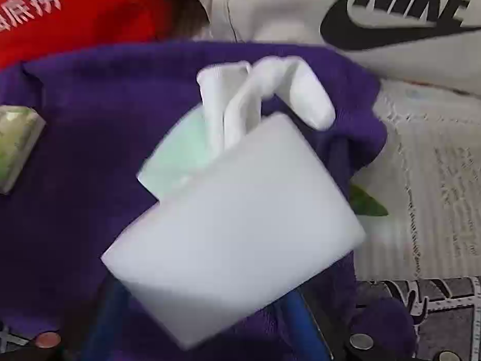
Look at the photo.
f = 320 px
1. Looking at the picture, what's the actual width of the white sponge block near (264, 219)? No need to be exact.
about 2 inches
